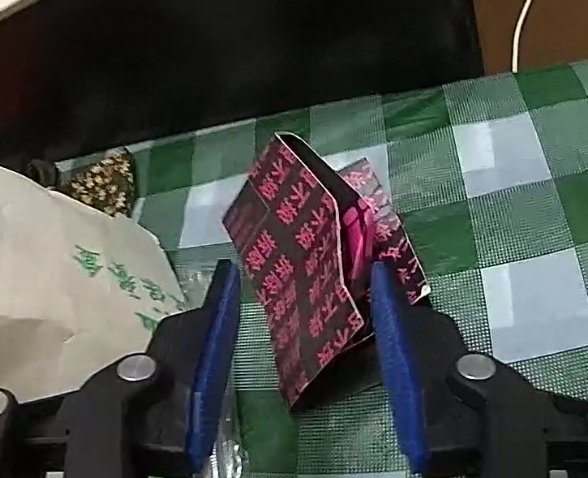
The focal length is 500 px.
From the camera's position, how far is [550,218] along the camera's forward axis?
0.147 m

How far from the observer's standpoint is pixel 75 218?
15.0 centimetres

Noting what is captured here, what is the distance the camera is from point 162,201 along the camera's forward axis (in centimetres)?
22.2

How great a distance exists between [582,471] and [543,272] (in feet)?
0.273

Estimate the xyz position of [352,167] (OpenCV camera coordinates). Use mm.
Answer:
(22, -27, 190)

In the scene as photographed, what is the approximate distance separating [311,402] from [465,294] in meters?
0.057

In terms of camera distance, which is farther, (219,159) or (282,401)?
(219,159)

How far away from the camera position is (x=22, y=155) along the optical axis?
0.272m

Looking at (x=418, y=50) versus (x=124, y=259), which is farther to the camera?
(x=418, y=50)

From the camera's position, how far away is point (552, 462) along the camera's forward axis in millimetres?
69

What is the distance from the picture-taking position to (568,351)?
0.408ft

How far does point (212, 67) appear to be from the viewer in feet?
0.663

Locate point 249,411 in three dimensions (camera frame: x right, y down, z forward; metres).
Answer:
(-0.014, 0.056, 0.154)

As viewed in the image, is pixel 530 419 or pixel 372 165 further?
pixel 372 165

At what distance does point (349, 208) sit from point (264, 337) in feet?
0.179

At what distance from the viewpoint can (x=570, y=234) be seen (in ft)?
0.464

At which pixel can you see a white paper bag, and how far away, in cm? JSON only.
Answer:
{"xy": [12, 271], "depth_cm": 10.9}

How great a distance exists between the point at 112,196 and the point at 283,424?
13.7 cm
